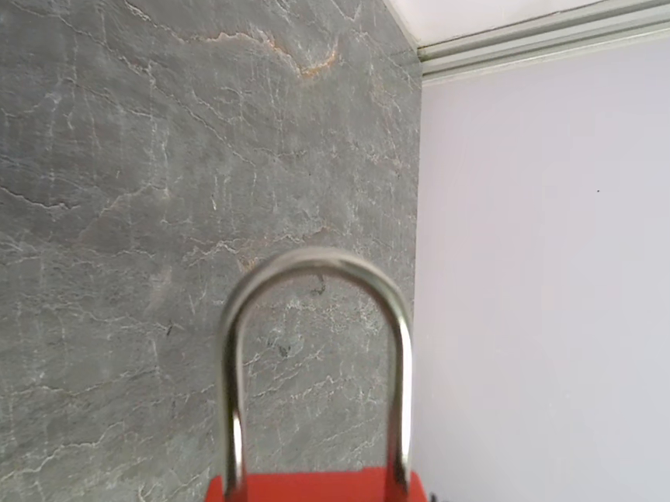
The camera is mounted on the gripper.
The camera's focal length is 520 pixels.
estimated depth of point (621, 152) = 59.1 cm.
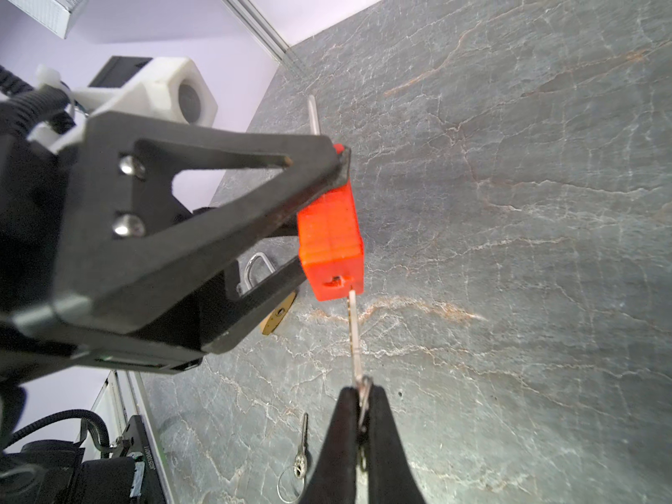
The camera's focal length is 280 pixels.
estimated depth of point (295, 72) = 57.9 cm.
